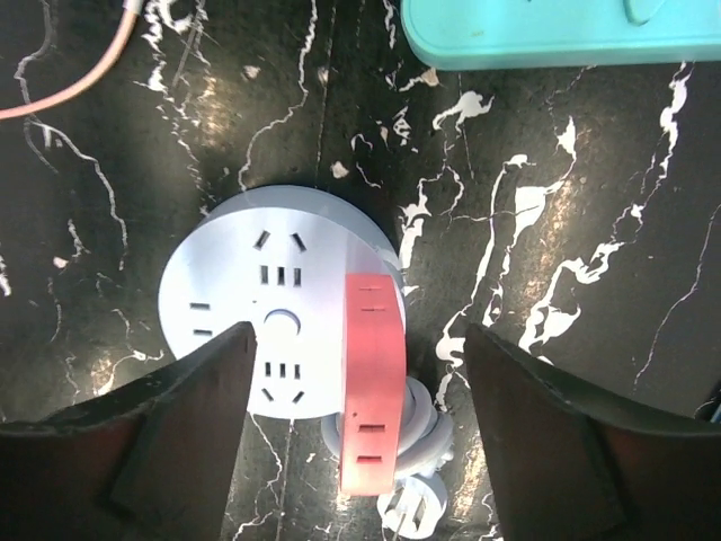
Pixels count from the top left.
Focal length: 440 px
Identify whichever of the round white socket hub at pixel column 231, row 293 and the small white pronged plug at pixel column 411, row 513 lies farther from the camera. Tell me briefly. -> The small white pronged plug, by depth.
When you look at this picture and think about how far things are from the camera, which would you say is nearer, point column 528, row 170 or the red plug at pixel column 371, row 384? Tell me briefly. -> Closer: the red plug at pixel column 371, row 384
the depth at the teal power strip at pixel column 563, row 27? Answer in a sentence. -> The camera is 123 millimeters from the teal power strip at pixel column 563, row 27.
Between the red plug at pixel column 371, row 384 and the teal power strip at pixel column 563, row 27, how far is it? Tell me briefly. -> ~113 millimeters
Which is the more faraway one, point column 19, row 70 or point column 104, row 500? Tell me briefly. -> Point column 19, row 70, I'd say.
Please report the distance between the lens and point column 429, row 269. Answer in a sentence. -> The camera is 198 millimeters from point column 429, row 269.
